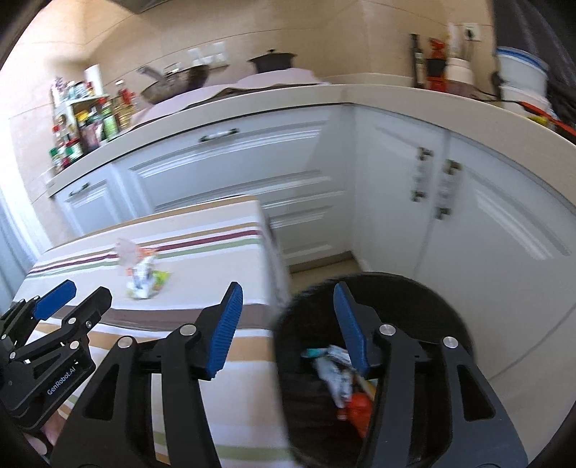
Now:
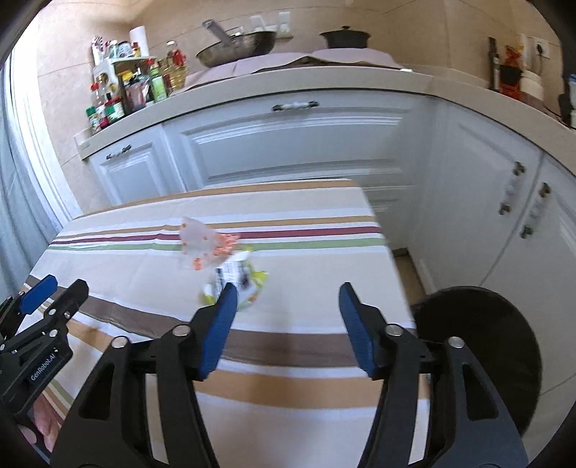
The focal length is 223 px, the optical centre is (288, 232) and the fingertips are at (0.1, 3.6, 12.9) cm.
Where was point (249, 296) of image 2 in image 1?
[152, 286]
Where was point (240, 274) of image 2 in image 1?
[146, 271]
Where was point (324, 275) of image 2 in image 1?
[209, 270]
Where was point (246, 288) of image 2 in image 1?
[150, 281]
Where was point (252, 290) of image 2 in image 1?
[153, 281]
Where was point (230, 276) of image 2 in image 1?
[140, 274]
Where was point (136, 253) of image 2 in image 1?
[92, 270]
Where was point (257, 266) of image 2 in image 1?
[163, 268]
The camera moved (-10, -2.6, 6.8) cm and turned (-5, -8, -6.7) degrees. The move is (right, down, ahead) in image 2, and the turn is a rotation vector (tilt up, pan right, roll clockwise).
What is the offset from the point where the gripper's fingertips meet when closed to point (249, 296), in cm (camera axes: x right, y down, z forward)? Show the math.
Same point in image 1: (152, 286)
Lens distortion: too large to triangulate
Estimated depth ≈ 17.3 cm
Right of the camera ≈ -3.2 cm
Down from the camera ≈ 5.2 cm
Offset = (right, down, depth) - fingertips = (-3.2, 5.2, 17.3) - (0.1, 3.6, 12.9) = (-3.3, 1.6, 4.4) cm
Would closing now pinch that exact spot? no
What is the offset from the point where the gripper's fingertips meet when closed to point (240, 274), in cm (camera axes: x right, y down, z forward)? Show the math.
Same point in image 1: (146, 271)
Lens distortion: too large to triangulate
Estimated depth ≈ 17.9 cm
Right of the camera ≈ -4.0 cm
Down from the camera ≈ 3.5 cm
Offset = (right, down, depth) - fingertips = (-4.0, 3.5, 17.9) - (0.1, 3.6, 12.9) = (-4.1, -0.1, 5.0) cm
Would closing now pinch that exact spot? no
